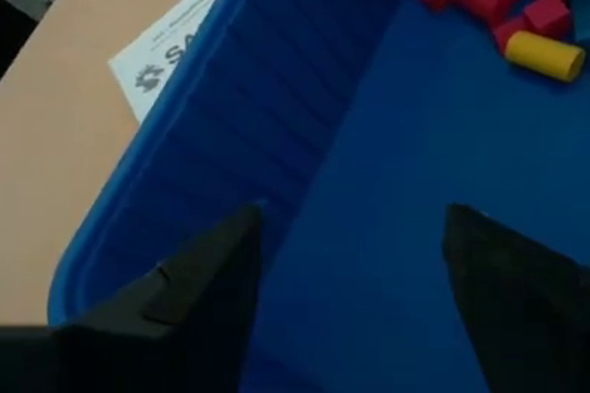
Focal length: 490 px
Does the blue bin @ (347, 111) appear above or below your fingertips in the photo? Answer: In the photo, the blue bin @ (347, 111) is above the fingertips.
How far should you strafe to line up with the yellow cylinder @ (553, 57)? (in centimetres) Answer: Estimate: 19.6 cm to the right.
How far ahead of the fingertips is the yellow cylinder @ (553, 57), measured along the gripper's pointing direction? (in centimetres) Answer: 31.9 cm in the pointing direction.
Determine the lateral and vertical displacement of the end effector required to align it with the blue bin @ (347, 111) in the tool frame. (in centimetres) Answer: It's 2.6 cm to the right and 9.3 cm down in the gripper's frame.
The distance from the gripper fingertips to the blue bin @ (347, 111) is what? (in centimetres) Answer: About 42.4 cm straight-line.
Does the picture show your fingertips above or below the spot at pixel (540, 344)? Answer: The fingertips appear above the spot at pixel (540, 344) in the picture.
